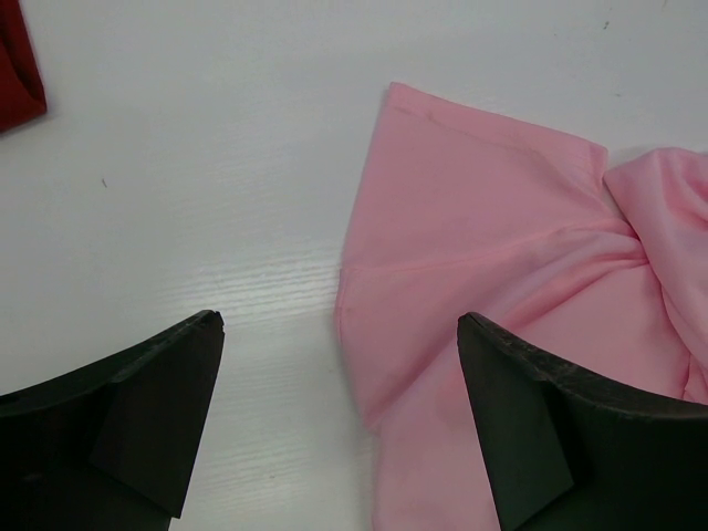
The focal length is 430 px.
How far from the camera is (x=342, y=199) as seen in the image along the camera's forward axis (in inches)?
11.39

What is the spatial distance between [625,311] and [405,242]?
150mm

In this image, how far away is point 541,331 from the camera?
278 millimetres

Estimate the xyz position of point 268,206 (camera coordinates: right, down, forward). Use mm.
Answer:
(-59, -44, 289)

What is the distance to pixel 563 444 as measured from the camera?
0.243ft

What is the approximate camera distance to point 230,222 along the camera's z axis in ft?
0.948

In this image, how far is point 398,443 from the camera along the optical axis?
0.279 m

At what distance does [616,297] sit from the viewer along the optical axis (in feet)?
0.920

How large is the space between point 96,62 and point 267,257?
0.594 ft

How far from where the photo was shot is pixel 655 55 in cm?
29.4

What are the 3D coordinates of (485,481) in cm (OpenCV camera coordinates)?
(8.2, 13.5, 27.6)

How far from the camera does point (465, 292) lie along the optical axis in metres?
0.283

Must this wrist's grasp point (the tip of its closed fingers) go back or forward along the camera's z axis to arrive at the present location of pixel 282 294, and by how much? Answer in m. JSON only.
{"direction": "forward", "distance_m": 0.136}

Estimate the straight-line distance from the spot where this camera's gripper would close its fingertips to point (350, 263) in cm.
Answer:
13.9

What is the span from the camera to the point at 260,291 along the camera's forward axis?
0.286 meters

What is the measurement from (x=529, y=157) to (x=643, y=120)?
0.083 m

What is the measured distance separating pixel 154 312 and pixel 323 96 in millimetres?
184

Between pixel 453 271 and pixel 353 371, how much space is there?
9.2 centimetres

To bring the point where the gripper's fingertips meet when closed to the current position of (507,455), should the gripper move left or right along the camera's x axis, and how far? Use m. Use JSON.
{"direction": "right", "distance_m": 0.041}

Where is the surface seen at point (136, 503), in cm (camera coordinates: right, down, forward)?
(-4.7, 5.0, 9.2)

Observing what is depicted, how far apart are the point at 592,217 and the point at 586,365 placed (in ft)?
0.320

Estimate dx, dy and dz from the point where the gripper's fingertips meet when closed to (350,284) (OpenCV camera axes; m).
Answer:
(0.001, -0.008, 0.136)
